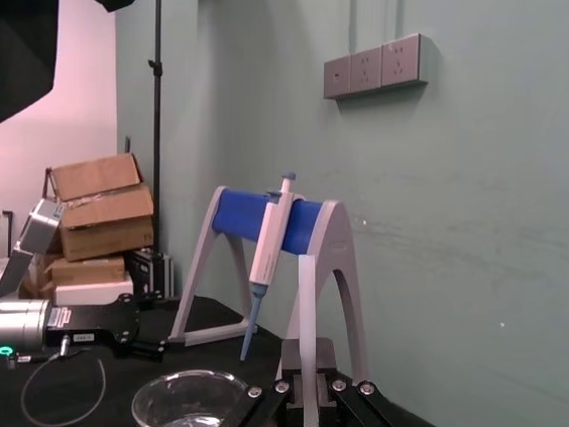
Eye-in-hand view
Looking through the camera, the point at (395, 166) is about 0.83 m away.
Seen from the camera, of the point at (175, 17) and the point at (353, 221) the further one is the point at (175, 17).
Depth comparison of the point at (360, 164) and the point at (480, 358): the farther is the point at (360, 164).
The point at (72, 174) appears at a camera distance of 1.73 m.
